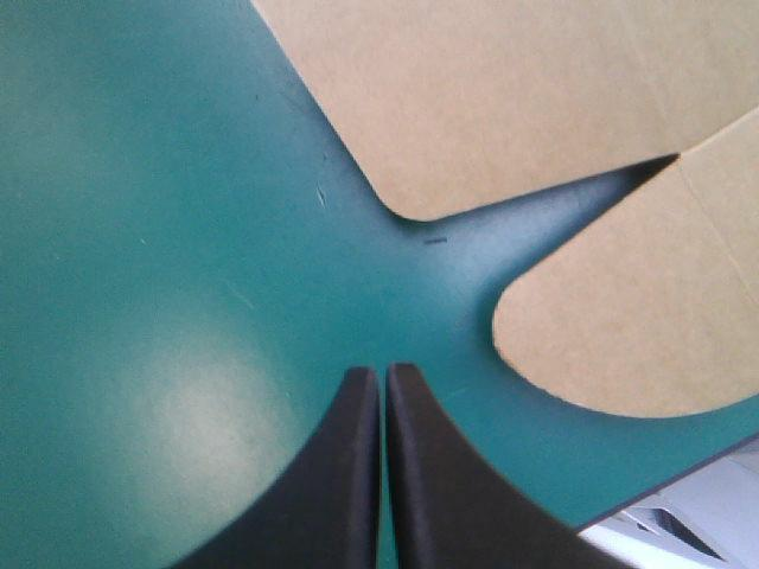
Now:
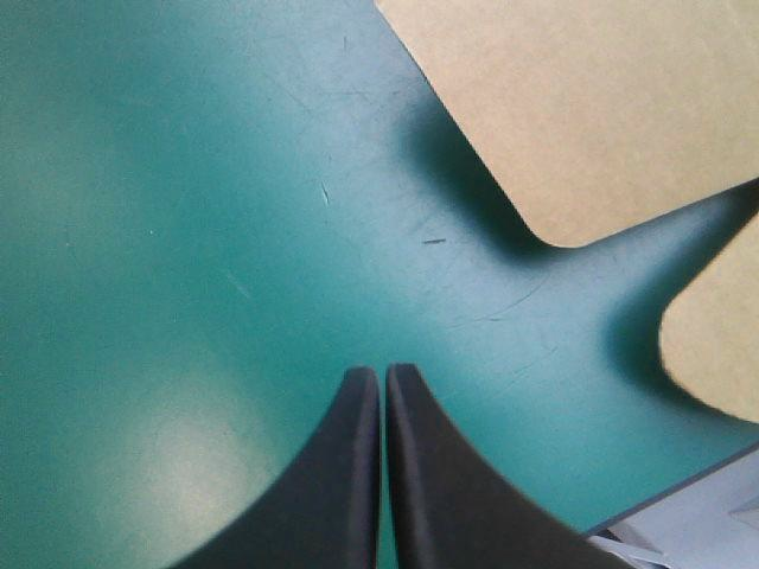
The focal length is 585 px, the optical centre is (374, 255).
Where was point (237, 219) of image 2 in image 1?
[236, 230]
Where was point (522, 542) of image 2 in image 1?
on the gripper
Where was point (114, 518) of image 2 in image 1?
[137, 528]
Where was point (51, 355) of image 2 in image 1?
[59, 373]
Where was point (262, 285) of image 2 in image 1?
[266, 296]
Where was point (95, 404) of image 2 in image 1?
[108, 420]
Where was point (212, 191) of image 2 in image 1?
[209, 201]
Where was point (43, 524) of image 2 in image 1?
[68, 535]
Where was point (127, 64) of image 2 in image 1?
[108, 66]
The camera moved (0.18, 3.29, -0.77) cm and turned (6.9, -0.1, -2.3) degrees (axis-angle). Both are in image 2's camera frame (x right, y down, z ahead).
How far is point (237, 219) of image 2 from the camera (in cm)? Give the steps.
In image 1: (236, 230)
Lens distortion: small
With the camera's turn undone = (236, 230) rotated by (-6.9, 0.1, 2.3) degrees = (237, 295)
Shift in y = 295 - 219 = 76 px
Pixels from centre = 295 - 255 = 40 px
Depth = (focal length * move down - pixels from centre * move ahead) / shift = (585 * 3.29 - 40 * (-0.77)) / 76 = (1924.65 - (-30.8)) / 76 = 1955.45 / 76 = 25.7 cm
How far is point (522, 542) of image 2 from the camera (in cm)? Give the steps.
In image 1: it moves with the camera, so can't triangulate
Depth: about 6.1 cm
